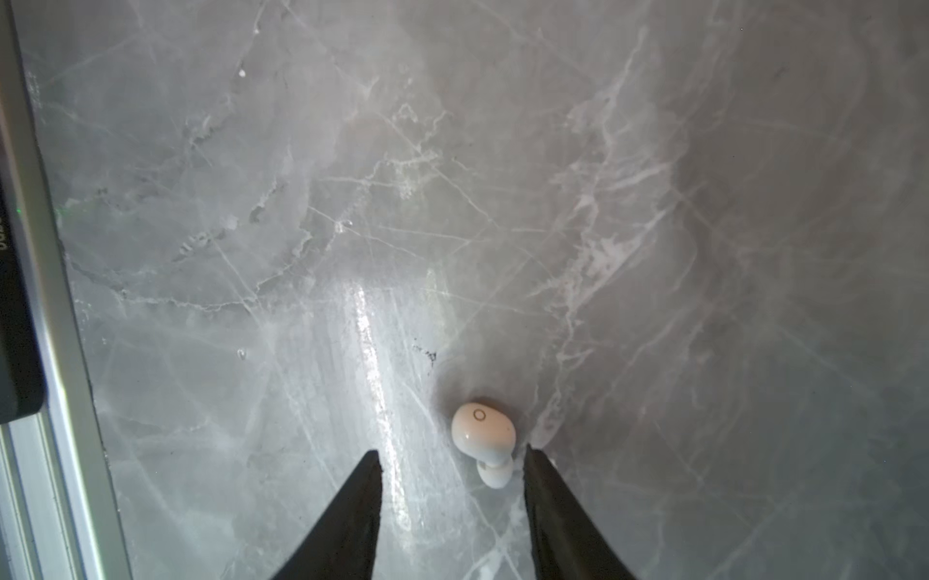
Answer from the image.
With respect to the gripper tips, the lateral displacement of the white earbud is 0.3 inches to the right.
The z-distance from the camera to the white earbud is 4.1 inches.
